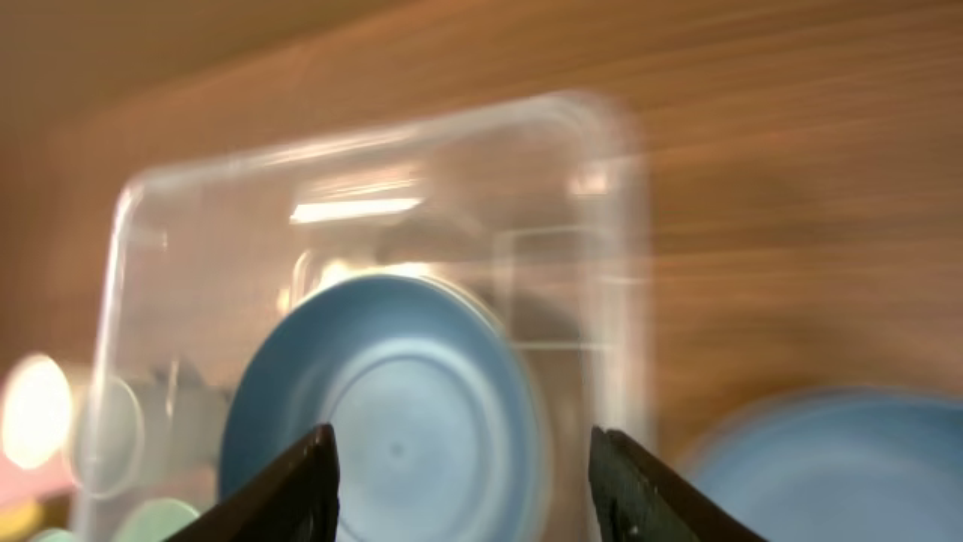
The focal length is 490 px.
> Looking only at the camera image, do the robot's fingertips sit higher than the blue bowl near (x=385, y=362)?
no
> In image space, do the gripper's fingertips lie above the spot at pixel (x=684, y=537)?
yes
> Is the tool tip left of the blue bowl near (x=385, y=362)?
no
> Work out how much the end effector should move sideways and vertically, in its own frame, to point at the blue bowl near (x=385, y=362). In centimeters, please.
left: 6.5 cm, down: 13.1 cm
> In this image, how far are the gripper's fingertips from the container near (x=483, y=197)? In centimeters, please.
25.9 cm
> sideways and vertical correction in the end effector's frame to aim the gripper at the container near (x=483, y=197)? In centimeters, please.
right: 0.3 cm, down: 2.5 cm
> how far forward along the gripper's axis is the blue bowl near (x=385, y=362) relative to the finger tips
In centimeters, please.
21.3 cm
